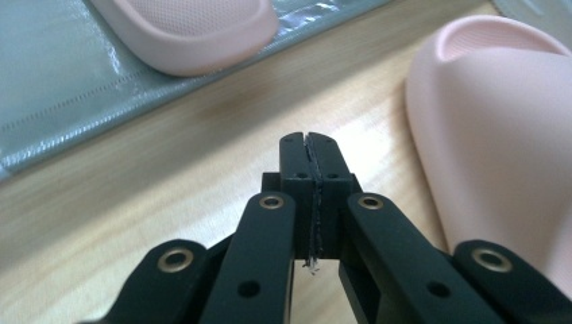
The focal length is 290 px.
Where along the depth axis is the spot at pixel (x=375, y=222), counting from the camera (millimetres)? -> 69 millimetres.
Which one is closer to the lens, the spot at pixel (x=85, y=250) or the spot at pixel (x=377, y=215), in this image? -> The spot at pixel (x=377, y=215).
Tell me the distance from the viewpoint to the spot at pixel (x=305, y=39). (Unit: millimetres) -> 206 millimetres.
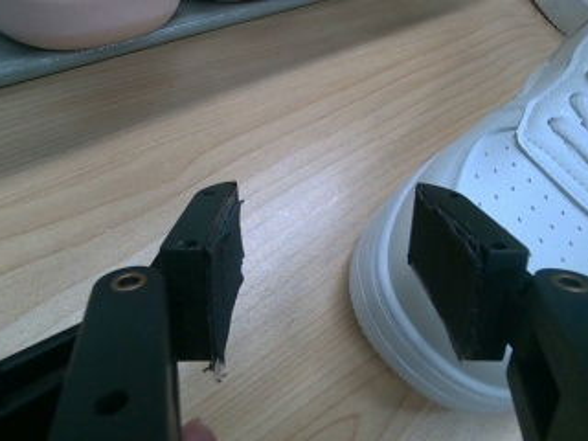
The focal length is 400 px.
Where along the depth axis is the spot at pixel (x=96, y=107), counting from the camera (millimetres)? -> 184 millimetres.
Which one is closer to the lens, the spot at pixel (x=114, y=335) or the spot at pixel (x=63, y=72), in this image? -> The spot at pixel (x=114, y=335).
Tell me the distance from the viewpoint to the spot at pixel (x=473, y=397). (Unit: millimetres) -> 129 millimetres.
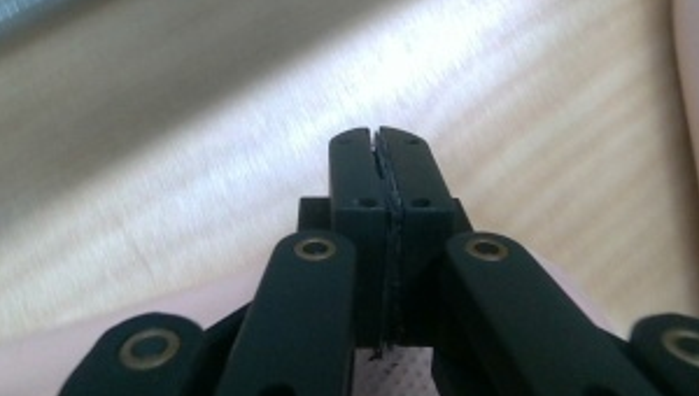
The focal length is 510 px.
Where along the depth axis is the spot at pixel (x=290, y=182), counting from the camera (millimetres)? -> 128 millimetres.
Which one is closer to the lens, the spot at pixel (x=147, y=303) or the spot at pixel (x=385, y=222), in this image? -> The spot at pixel (x=385, y=222).
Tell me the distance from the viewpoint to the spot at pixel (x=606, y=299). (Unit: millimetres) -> 131 millimetres.
